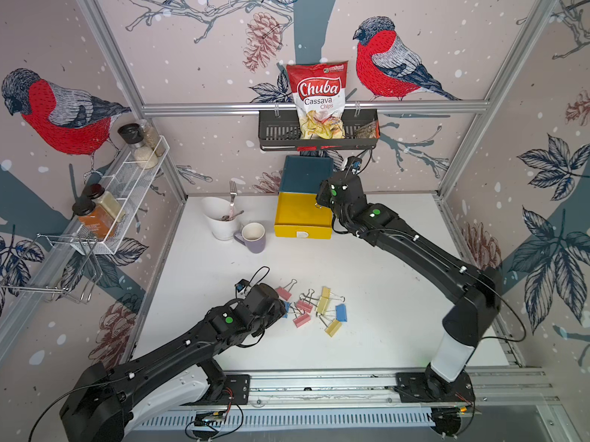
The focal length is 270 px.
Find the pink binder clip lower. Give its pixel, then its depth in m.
(298, 321), 0.858 m
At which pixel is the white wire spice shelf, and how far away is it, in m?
(132, 172), 0.865 m
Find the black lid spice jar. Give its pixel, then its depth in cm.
(144, 157), 84.2 cm
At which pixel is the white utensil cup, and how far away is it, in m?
(216, 211), 1.053 m
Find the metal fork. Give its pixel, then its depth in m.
(233, 186), 1.040 m
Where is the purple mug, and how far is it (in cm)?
(253, 234), 101.5 cm
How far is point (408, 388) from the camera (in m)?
0.74
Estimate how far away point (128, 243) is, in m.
0.91
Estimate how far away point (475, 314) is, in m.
0.43
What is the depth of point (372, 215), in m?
0.57
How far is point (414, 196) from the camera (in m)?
1.24
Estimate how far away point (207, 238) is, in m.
1.08
